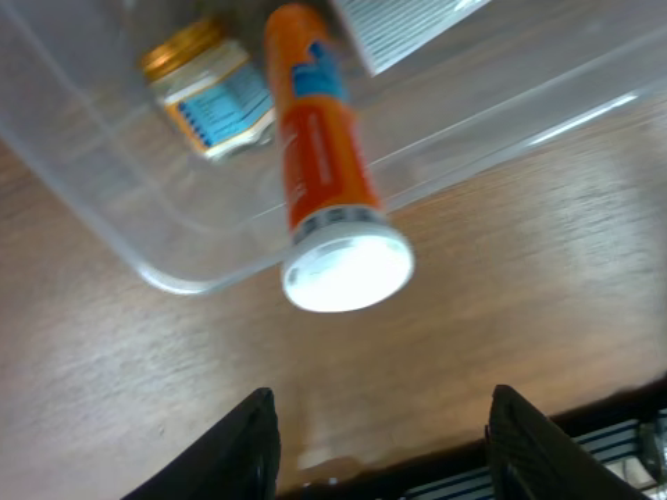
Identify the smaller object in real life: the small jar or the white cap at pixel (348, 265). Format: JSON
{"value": "white cap"}
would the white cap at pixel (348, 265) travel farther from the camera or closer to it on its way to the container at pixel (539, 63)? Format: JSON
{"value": "farther"}
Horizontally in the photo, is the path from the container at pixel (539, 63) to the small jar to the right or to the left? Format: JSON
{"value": "left"}
